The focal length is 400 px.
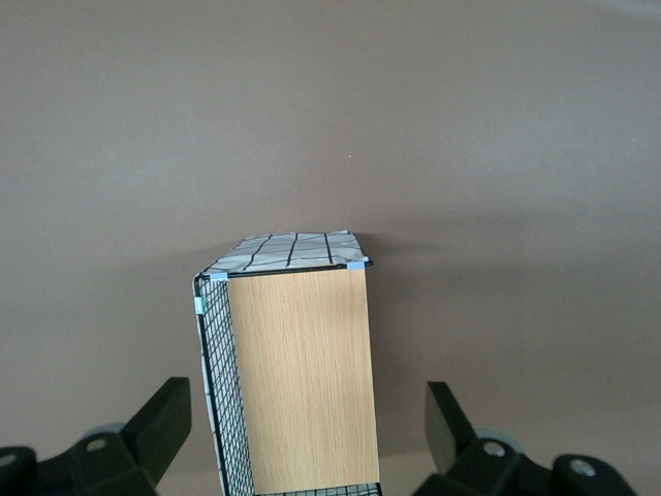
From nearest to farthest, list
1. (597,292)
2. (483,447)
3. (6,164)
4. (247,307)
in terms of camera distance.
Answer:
1. (483,447)
2. (247,307)
3. (6,164)
4. (597,292)

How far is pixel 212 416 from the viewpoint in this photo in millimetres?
343

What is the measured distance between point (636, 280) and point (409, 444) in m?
0.413

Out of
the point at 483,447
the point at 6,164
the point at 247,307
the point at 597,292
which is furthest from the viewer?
the point at 597,292

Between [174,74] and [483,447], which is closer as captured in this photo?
[483,447]

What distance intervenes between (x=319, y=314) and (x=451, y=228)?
0.262 meters

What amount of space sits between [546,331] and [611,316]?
100mm

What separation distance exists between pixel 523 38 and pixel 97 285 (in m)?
0.667

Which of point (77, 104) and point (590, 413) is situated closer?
point (77, 104)

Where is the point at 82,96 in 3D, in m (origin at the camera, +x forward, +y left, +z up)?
(0.524, 0.331, 0.206)

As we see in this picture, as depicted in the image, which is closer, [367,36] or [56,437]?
[367,36]

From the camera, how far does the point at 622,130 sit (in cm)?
54.9

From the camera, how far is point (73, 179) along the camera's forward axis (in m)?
0.537

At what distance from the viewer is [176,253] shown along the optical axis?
21.83 inches

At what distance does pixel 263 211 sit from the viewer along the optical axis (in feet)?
1.810

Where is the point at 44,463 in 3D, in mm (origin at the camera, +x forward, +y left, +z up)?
(100, 72, -53)

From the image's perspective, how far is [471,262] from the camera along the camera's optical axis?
1.860 ft

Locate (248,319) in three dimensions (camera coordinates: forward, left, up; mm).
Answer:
(394, 84, -65)

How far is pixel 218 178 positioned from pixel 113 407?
0.371m

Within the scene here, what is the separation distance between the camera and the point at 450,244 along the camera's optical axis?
563 mm

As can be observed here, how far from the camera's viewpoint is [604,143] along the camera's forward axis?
0.551m

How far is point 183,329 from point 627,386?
669 millimetres

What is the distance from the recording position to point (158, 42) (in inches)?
20.29
